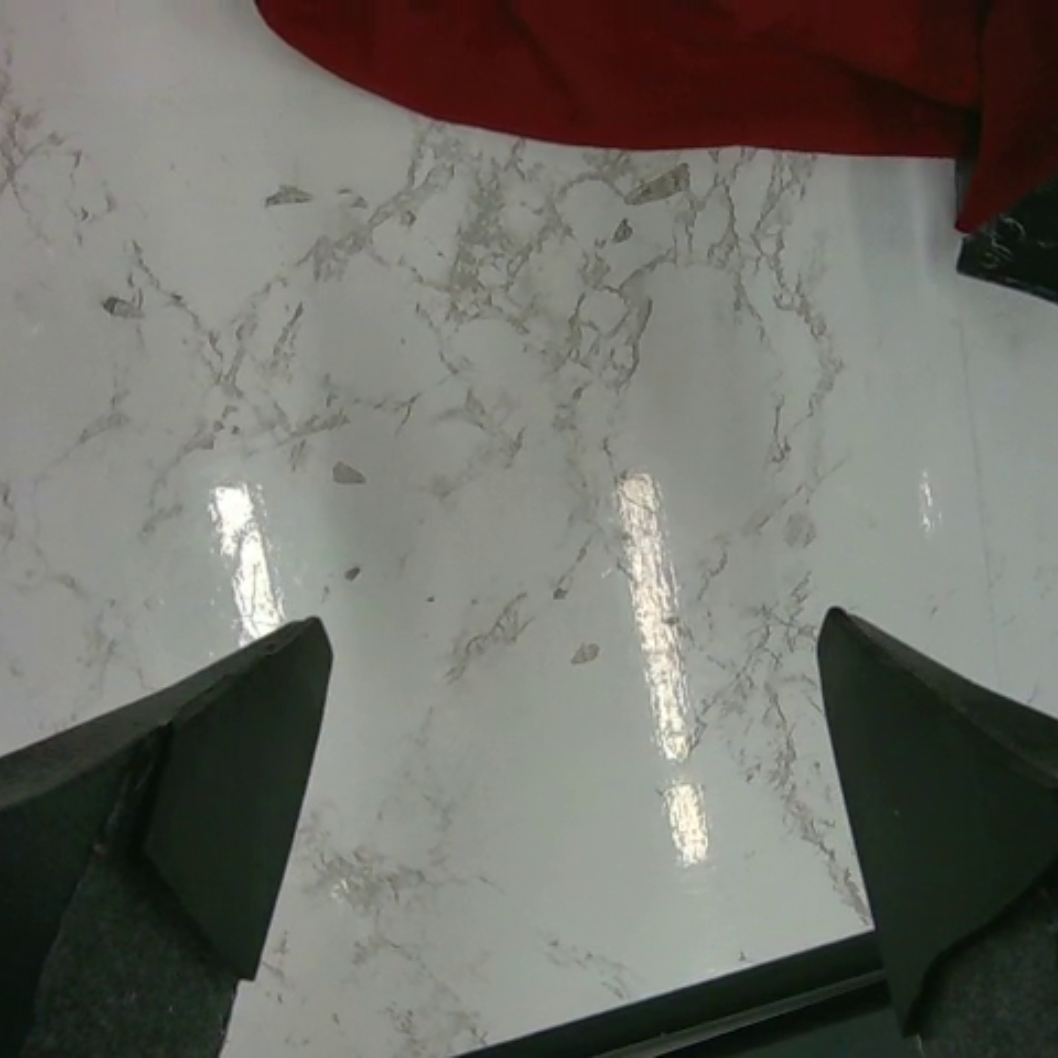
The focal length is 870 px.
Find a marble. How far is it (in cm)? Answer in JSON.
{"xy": [241, 347], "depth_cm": 27.9}
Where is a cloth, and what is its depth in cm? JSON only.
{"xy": [1019, 82], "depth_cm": 29.8}
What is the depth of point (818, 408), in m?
0.324
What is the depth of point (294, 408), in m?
0.284
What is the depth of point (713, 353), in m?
0.313
